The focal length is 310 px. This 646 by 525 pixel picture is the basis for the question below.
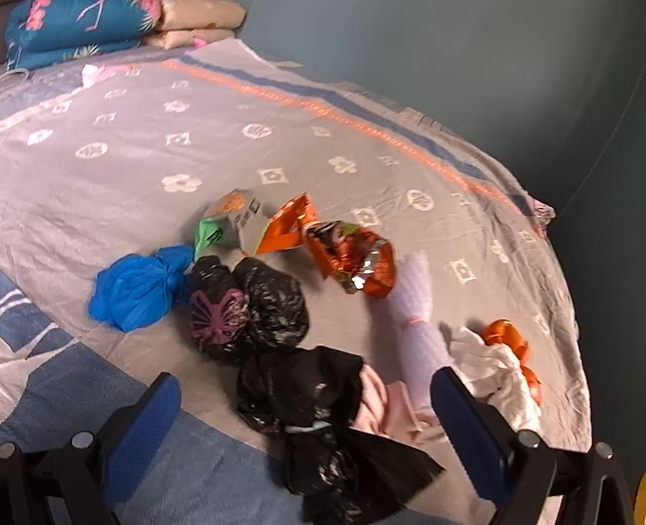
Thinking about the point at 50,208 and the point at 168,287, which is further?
the point at 50,208

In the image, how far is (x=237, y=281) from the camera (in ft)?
0.643

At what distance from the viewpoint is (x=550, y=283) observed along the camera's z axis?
427mm

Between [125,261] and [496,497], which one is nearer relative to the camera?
[496,497]

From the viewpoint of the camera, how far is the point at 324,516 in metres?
0.136

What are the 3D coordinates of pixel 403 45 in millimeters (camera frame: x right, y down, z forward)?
(421, -1101, 1265)

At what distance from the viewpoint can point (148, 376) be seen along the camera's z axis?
17.1cm

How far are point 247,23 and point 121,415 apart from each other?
6.900ft

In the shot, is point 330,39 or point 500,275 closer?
point 500,275

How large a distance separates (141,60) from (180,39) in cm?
47.4

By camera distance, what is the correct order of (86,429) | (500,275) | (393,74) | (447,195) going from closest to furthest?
1. (86,429)
2. (500,275)
3. (447,195)
4. (393,74)

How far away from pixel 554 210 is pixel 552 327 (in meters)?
1.357

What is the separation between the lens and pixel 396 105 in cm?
131.1

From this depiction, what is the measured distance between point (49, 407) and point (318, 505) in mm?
175

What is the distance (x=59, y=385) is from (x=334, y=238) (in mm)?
238

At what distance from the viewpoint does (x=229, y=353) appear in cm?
19.1

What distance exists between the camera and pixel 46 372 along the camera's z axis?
0.133 metres

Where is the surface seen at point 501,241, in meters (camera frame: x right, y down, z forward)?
(0.318, -0.042, 0.493)

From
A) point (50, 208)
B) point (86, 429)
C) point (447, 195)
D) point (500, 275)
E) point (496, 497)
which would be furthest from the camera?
point (447, 195)

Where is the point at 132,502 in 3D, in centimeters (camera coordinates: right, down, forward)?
(-10.2, 12.9, 10.8)

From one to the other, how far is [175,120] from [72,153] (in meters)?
0.178

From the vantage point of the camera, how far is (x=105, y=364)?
0.162m

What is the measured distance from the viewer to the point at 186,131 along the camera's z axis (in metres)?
0.420
